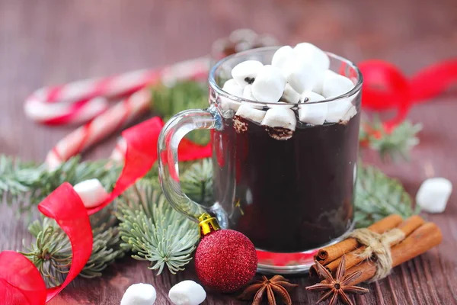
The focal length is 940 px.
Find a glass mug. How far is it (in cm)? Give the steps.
Location: (273, 168)
Edge pixels: (187, 110), (352, 227)
Size in pixels = √((352 − 187)² + (227 − 110)²) = 202 px
Real size ≈ 10.0 cm
Depth = focal length × real size ÷ size in pixels = 940 × 10.0 ÷ 202 = 46.5 cm
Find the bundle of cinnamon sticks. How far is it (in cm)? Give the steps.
Location: (399, 251)
Edge pixels: (311, 268), (439, 228)
Size in pixels = √((439 − 311)² + (268 − 228)²) = 134 px
Real size ≈ 6.9 cm
Depth = focal length × real size ÷ size in pixels = 940 × 6.9 ÷ 134 = 48.4 cm
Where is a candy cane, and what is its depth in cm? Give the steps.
Location: (97, 94)
Edge pixels: (26, 113), (207, 62)
Size in pixels = √((207 − 26)² + (113 − 62)²) = 188 px
Real size ≈ 13.5 cm
Depth = focal length × real size ÷ size in pixels = 940 × 13.5 ÷ 188 = 67.5 cm
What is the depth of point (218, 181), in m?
0.48
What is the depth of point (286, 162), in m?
0.45
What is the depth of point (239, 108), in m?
0.45
